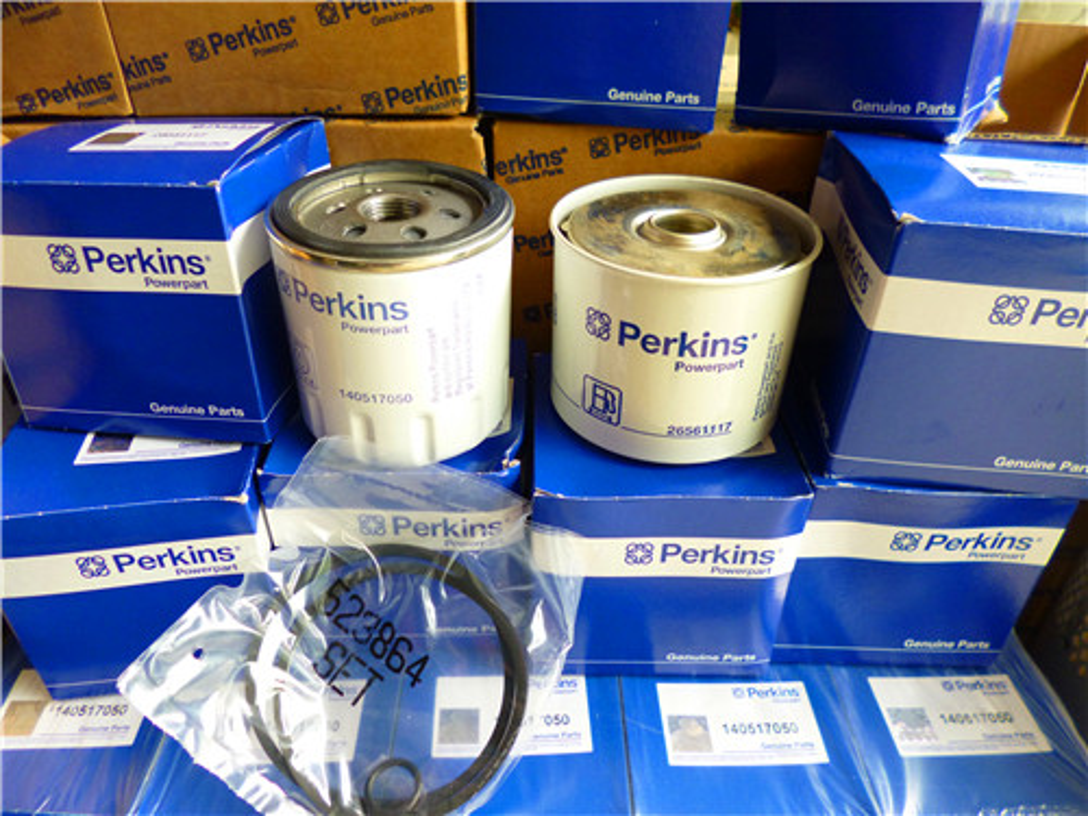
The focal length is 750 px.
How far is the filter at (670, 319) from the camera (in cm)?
27.0
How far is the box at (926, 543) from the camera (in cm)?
30.7
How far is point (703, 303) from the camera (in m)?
0.236
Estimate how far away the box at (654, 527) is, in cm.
30.6
